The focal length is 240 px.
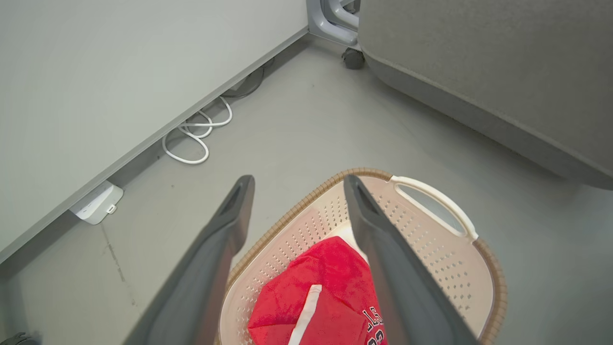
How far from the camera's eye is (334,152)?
528 millimetres

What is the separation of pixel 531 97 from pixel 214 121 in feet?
2.087

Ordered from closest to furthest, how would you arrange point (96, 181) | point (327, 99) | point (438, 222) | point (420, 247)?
point (438, 222)
point (420, 247)
point (96, 181)
point (327, 99)

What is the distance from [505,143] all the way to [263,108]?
53.4 centimetres

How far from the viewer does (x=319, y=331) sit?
0.906ft

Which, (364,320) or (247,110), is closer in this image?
(364,320)

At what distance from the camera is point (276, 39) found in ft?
2.014

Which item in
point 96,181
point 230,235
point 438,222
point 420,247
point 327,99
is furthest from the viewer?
point 327,99

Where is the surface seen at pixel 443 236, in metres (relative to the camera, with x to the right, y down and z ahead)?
(0.173, 0.090, 0.292)

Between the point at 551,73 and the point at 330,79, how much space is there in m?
0.462

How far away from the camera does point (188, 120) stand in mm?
622

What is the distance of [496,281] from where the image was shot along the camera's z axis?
0.234 meters

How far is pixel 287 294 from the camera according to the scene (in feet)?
1.060

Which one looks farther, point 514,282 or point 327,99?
point 327,99

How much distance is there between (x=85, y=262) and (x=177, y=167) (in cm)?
26.0

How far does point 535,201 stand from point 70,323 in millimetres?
887

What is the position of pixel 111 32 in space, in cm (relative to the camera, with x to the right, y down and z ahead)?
(-31.3, -21.4, 36.3)

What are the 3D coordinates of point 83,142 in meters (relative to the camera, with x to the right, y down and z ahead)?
(-0.409, -0.043, 0.417)

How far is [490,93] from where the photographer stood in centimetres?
36.7

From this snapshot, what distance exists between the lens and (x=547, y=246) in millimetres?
378

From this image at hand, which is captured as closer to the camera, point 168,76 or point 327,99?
point 168,76

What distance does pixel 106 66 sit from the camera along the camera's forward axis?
38.3cm

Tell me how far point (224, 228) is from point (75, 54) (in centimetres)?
46.3
